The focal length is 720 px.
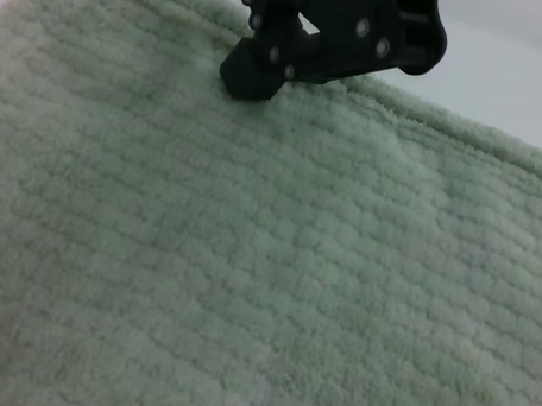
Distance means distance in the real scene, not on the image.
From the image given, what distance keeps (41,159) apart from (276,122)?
85 millimetres

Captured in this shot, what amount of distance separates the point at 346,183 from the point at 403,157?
28mm

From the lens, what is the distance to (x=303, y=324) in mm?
223

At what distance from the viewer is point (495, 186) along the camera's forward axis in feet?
0.90

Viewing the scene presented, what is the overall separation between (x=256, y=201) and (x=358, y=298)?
0.05 meters

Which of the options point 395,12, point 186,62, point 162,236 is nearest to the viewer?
point 395,12

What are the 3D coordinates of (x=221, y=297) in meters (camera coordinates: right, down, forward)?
(-0.015, 0.029, 0.222)

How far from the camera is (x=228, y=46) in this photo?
282 mm

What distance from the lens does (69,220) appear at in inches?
8.82

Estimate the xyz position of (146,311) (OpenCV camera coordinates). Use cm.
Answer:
(-3.7, 3.2, 21.3)

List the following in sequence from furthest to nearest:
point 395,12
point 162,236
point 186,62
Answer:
point 186,62 > point 162,236 > point 395,12

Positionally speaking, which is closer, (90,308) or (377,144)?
(90,308)

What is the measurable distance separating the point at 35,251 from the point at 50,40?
8.8 cm

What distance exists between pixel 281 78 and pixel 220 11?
6.6cm

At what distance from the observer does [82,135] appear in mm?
243

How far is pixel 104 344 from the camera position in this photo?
20.4 cm

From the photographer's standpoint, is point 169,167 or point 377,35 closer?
point 377,35

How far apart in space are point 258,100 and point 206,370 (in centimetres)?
10.7

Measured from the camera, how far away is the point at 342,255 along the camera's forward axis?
0.24 metres

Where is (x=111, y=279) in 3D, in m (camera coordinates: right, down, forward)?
(-0.048, 0.023, 0.216)

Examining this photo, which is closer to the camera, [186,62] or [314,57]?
[314,57]

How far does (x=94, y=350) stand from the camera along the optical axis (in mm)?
203

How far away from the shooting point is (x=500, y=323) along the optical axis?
24.1 cm
